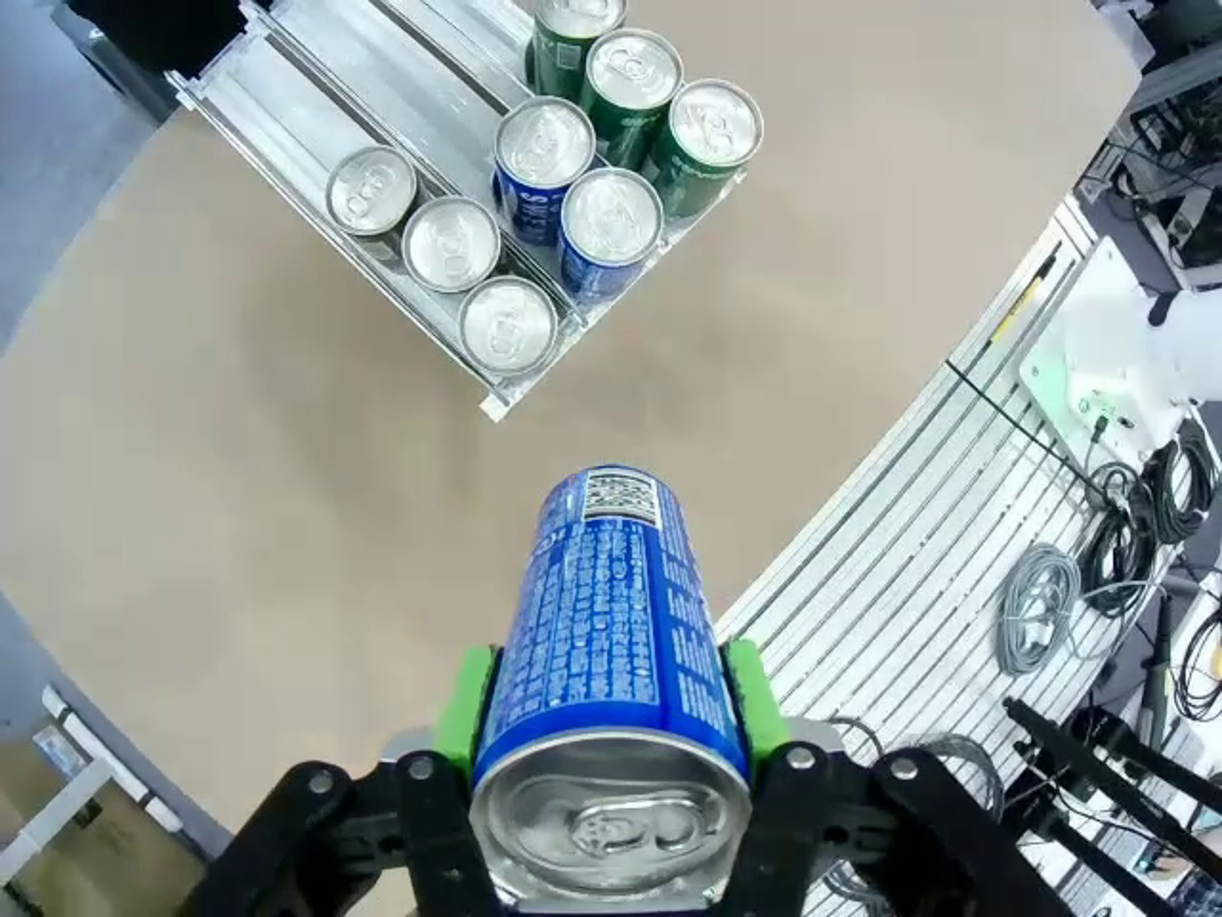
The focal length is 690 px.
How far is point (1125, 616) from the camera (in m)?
0.722
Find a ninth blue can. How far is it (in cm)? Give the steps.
Location: (613, 209)
Edges: (562, 234), (661, 234)
Size in pixels = 661 - 562 = 99 px
Physical size ≈ 5.0 cm
Depth = focal length · physical size / size in pixels = 690 · 5.0 / 99 = 34.8 cm
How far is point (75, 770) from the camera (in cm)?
120.3
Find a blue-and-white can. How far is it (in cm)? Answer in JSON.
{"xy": [613, 793], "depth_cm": 10.1}
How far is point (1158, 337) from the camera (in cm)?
52.8
